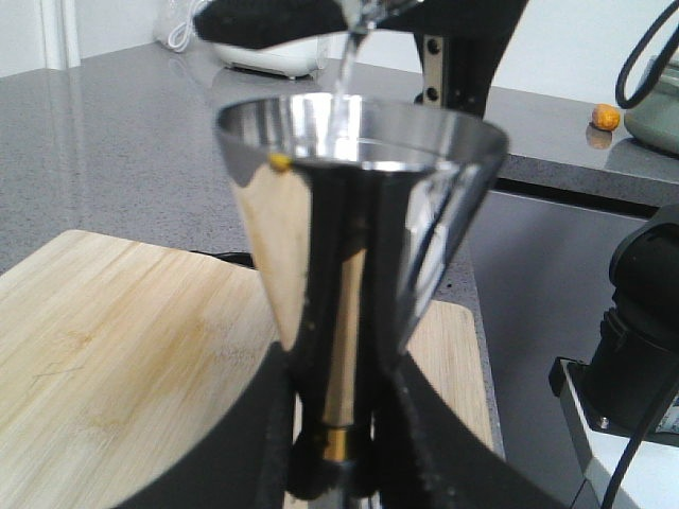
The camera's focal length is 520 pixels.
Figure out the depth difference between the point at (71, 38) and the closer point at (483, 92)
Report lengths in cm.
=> 66.6 cm.
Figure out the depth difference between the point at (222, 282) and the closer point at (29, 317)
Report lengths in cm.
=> 5.4 cm.
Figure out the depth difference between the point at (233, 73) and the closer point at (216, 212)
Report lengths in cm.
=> 52.5 cm.
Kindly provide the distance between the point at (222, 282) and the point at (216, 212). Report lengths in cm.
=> 14.2 cm.
